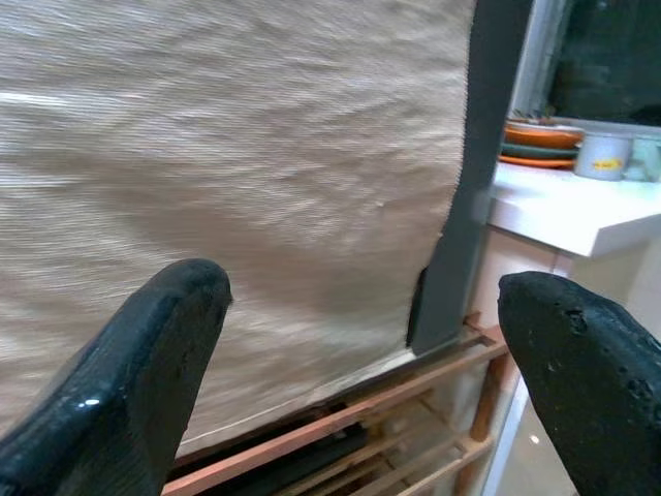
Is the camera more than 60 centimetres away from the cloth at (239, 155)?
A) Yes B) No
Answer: B)
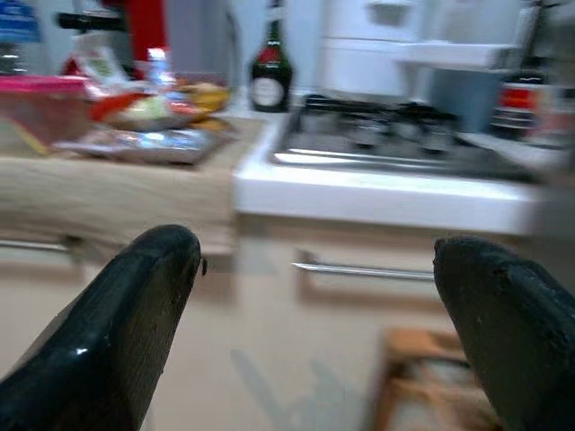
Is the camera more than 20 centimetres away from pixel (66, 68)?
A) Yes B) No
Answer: A)
